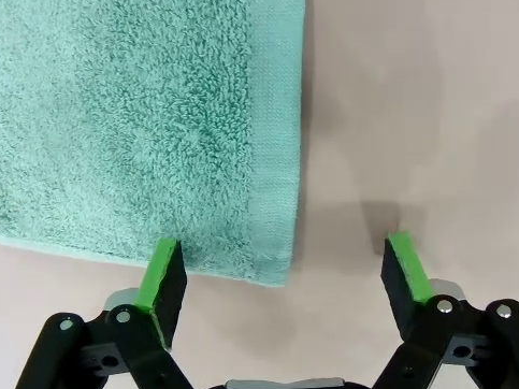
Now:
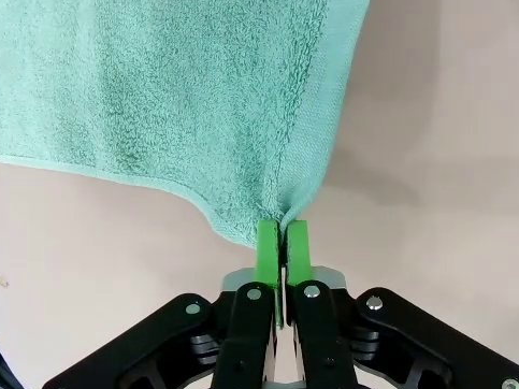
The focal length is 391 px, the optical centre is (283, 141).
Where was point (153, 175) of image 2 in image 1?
[31, 238]
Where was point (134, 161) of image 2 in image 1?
[9, 223]
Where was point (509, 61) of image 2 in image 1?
[476, 80]
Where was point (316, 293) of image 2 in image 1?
on the gripper
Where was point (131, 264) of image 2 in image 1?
[36, 328]
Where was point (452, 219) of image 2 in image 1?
hidden
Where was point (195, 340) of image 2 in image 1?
on the gripper
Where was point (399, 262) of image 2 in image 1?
[334, 330]
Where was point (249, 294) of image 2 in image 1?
on the gripper
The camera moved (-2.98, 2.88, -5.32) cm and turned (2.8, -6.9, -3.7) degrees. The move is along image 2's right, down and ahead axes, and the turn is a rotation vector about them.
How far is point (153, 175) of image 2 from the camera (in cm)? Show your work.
Same point in image 1: (31, 238)
Lens distortion: too large to triangulate
Depth by eye ≈ 22.5 cm
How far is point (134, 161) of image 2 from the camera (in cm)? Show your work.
Same point in image 1: (9, 223)
Lens distortion: too large to triangulate
Depth by eye ≈ 22.4 cm
